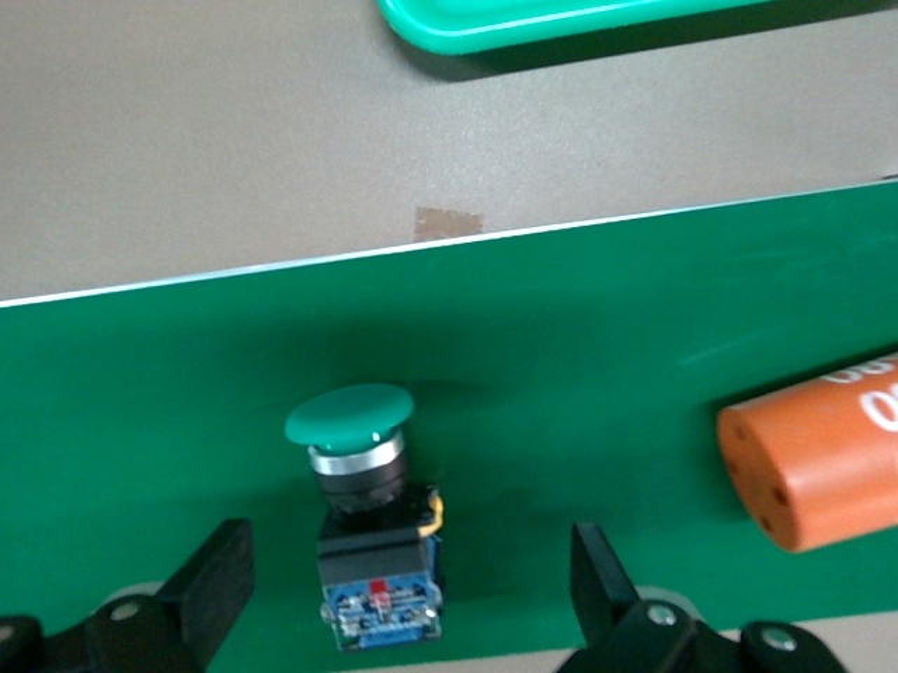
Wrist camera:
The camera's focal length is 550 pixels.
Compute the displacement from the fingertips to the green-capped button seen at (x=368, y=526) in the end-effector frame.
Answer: Left 14 mm; up 5 mm; back 4 mm.
